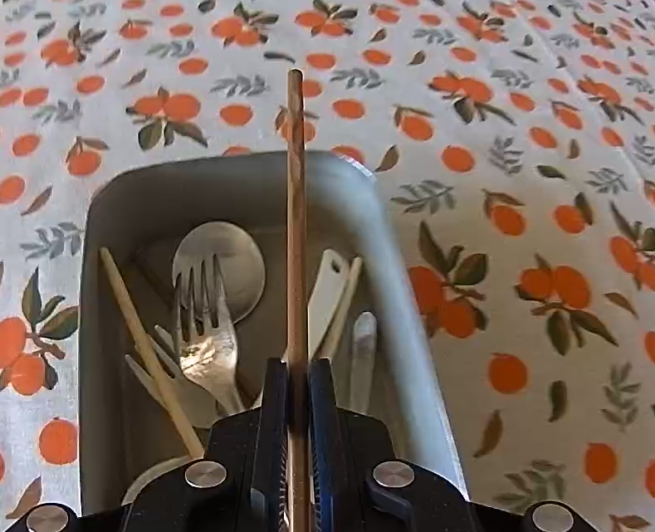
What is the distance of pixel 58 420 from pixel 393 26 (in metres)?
0.362

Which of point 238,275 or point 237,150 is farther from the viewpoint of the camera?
point 237,150

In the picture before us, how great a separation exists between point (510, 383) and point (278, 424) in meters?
0.166

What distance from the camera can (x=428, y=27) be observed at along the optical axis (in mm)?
383

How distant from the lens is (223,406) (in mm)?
188

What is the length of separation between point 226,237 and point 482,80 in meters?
0.238

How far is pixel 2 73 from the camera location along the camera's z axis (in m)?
0.315

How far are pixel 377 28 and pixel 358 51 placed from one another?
40 mm

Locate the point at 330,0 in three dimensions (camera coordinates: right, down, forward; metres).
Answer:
(0.005, -0.226, 0.394)

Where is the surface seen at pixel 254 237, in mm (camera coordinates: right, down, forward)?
(-36, -14, 252)

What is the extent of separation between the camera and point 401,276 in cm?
19.2

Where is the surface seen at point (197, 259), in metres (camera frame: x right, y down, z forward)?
(-0.059, -0.003, 0.225)

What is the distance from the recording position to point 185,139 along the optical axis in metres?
0.290

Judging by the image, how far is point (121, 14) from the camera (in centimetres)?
36.3

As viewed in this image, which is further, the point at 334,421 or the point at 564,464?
the point at 564,464

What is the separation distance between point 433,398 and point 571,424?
0.101 meters

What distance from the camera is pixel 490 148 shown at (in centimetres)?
31.1

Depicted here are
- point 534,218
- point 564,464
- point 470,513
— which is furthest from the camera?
point 534,218

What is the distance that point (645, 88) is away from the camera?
1.267ft

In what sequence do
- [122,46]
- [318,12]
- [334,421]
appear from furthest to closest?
1. [318,12]
2. [122,46]
3. [334,421]

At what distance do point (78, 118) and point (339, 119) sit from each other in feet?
0.558

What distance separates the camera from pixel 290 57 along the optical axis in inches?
13.43

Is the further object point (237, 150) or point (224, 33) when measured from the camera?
point (224, 33)
